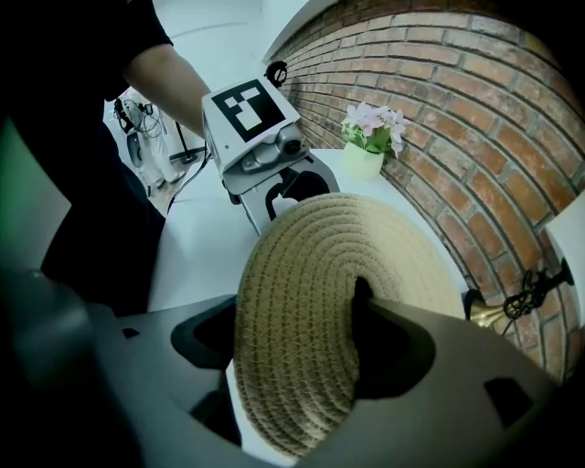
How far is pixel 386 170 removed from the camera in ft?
1.27

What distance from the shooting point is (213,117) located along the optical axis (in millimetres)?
90

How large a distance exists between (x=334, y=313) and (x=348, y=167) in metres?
0.40

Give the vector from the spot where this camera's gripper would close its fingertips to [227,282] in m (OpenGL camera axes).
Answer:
(-0.089, -0.022, -0.069)

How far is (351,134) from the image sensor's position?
0.31 m

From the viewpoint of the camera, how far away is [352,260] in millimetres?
96

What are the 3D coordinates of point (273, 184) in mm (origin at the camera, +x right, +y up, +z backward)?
(-24, 50, -147)

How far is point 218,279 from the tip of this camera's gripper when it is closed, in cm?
12.7

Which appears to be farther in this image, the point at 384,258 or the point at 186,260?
the point at 186,260

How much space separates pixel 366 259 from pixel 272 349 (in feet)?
0.28

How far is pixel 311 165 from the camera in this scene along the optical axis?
0.16 meters

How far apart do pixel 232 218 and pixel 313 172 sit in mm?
166

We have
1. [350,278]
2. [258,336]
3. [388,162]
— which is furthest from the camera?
[388,162]

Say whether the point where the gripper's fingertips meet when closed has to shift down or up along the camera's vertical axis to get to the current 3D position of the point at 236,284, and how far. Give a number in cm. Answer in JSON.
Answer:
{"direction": "down", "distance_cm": 2.4}

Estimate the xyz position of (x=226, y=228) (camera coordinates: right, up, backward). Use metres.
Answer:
(-0.122, 0.003, -0.227)

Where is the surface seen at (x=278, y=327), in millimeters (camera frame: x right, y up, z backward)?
(-9, -55, -67)

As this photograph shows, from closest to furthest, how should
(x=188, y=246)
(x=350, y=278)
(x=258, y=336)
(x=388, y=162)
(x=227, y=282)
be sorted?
(x=258, y=336) < (x=350, y=278) < (x=227, y=282) < (x=188, y=246) < (x=388, y=162)

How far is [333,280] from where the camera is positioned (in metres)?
0.09

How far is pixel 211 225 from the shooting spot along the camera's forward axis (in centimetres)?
22.8

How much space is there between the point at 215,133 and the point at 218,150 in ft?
0.05

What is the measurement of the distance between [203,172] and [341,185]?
37.5 cm

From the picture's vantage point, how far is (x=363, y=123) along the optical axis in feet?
0.89

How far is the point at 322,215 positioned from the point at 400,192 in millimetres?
411

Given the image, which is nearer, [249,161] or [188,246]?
[249,161]

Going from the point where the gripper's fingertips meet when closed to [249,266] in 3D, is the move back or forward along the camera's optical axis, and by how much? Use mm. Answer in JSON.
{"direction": "back", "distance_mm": 25}

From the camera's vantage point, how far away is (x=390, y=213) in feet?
0.33

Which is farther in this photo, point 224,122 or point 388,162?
point 388,162
